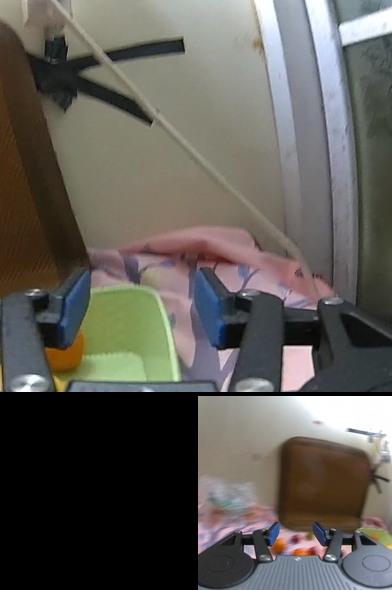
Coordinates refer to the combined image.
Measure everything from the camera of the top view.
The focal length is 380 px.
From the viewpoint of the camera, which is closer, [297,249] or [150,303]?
[150,303]

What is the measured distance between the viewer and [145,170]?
428mm

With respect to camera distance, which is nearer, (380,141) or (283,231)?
(380,141)

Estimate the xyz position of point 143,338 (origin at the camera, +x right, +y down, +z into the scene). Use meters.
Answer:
(-0.036, 0.105, 0.267)

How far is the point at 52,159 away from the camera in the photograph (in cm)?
37.8

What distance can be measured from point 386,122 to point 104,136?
0.303m

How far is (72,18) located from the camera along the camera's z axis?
36.1 cm

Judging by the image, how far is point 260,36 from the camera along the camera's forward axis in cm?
44.7

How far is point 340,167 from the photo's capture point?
0.426 m

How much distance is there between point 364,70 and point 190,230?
260 millimetres

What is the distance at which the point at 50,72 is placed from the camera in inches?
14.72

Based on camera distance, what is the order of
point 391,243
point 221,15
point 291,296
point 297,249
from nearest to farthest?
point 291,296
point 391,243
point 221,15
point 297,249

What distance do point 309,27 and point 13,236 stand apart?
41.5 cm

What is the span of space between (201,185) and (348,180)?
174 millimetres

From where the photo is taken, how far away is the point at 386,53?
32.3 cm

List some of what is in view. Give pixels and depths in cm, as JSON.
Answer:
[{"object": "pink floral bedsheet", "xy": [201, 257], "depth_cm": 41.6}, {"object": "green shallow plastic tray", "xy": [150, 318], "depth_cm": 26.1}]

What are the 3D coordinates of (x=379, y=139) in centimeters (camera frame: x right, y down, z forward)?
(19.6, -5.8, 36.9)

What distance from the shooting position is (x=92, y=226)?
1.359 ft
